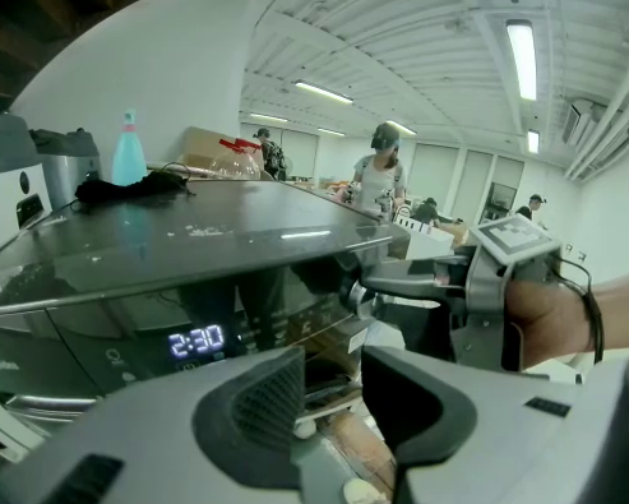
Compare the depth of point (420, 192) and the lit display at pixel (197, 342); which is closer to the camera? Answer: Pretty sure it's the lit display at pixel (197, 342).
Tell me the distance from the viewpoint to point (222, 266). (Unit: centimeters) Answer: Point (222, 266) sits about 12.5 centimeters away.
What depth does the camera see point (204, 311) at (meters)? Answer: Its depth is about 0.121 meters.
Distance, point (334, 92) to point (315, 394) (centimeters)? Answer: Looks like 402.0 centimeters.
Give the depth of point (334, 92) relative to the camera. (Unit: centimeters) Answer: Somewhere near 283.7 centimeters.
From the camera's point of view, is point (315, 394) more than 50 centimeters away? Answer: No.
